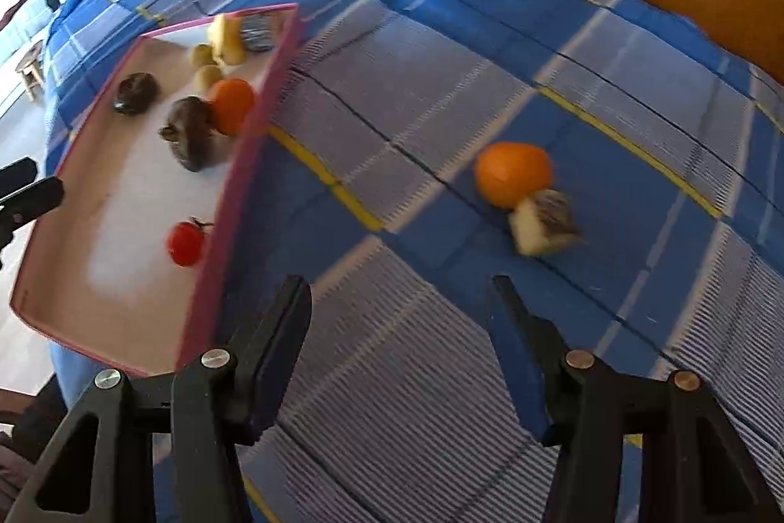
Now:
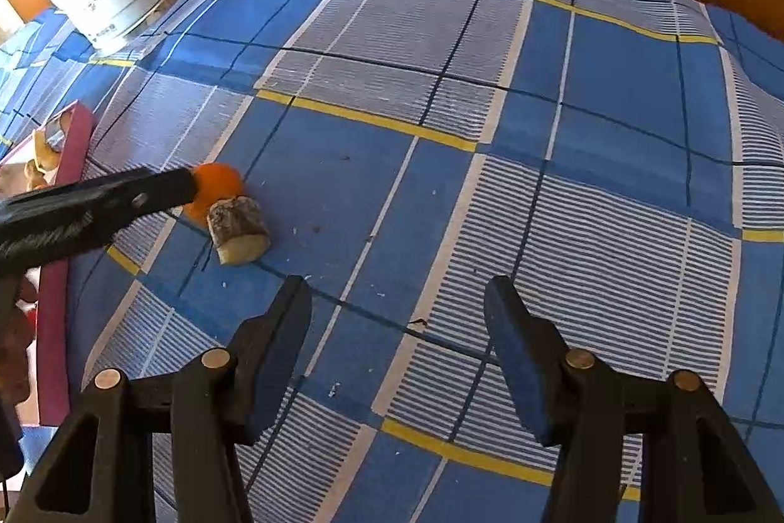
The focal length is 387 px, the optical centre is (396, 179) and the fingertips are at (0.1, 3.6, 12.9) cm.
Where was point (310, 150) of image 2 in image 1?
[597, 167]
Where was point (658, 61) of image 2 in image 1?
out of view
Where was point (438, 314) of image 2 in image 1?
[687, 346]
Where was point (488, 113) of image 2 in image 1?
[728, 190]
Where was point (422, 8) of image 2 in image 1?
[677, 73]
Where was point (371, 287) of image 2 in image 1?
[643, 311]
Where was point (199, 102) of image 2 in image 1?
[469, 68]
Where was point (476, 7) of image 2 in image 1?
[717, 91]
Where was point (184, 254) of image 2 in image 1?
[451, 227]
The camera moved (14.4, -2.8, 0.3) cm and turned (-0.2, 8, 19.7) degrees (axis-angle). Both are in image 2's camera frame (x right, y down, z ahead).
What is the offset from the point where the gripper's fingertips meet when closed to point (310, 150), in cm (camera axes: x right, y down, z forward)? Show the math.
In image 1: (597, 167)
Lens distortion: too large to triangulate
Estimated depth ≈ 23.9 cm
Right of the camera ≈ -5.5 cm
Down from the camera ≈ -1.8 cm
Offset = (right, down, depth) − fingertips = (-5.5, -1.8, 23.9) − (0.1, 3.6, 12.9) = (-5.6, -5.4, 11.0) cm
Would the fingertips close on that exact spot? no
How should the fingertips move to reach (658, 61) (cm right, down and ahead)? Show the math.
In image 1: out of view, so can't triangulate
Estimated depth ≈ 23.1 cm
Right of the camera ≈ 19.6 cm
Down from the camera ≈ -8.8 cm
Offset = (right, down, depth) − fingertips = (19.6, -8.8, 23.1) − (0.1, 3.6, 12.9) = (19.5, -12.4, 10.2) cm
Would the fingertips close on that exact spot? no
